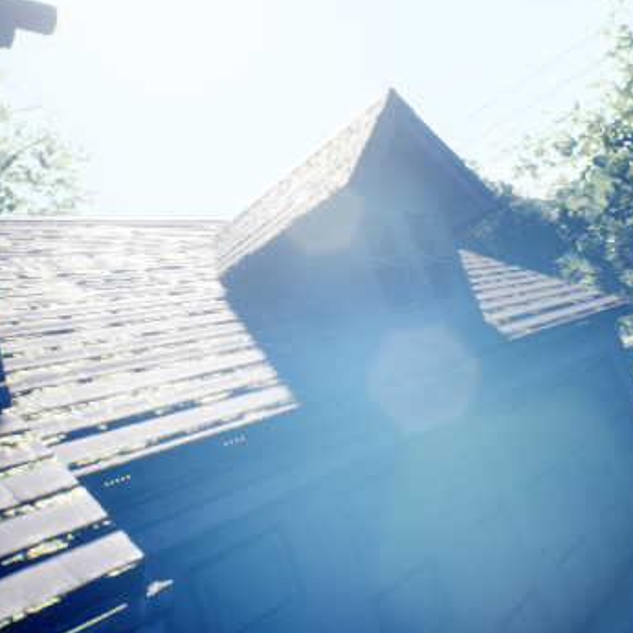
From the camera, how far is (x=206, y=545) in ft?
14.3

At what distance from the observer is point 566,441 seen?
316 inches

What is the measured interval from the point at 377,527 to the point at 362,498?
292 mm

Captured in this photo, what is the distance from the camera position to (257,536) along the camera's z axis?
182 inches

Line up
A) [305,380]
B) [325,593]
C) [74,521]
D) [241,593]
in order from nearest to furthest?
[74,521] < [241,593] < [325,593] < [305,380]

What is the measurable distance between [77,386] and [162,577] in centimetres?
157

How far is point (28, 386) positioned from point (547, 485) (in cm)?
600

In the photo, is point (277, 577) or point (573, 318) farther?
point (573, 318)

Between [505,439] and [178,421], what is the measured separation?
4.35 m

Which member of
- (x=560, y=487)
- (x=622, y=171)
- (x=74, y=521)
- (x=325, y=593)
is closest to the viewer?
(x=74, y=521)

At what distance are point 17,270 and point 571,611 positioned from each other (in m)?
7.57

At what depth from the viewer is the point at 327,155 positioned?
783 centimetres

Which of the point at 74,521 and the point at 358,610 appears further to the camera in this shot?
the point at 358,610

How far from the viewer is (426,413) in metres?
6.29

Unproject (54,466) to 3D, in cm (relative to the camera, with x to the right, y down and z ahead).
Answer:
(-139, 80, 333)

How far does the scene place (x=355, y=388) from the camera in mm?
5380

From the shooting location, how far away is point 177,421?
443cm

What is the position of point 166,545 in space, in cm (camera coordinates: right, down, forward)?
(-99, 153, 414)

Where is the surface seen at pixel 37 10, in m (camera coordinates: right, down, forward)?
(-2.05, -2.29, 4.44)

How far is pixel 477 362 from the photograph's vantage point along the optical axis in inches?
255

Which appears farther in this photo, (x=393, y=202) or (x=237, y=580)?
(x=393, y=202)

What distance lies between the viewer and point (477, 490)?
645 centimetres

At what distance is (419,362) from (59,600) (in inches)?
169
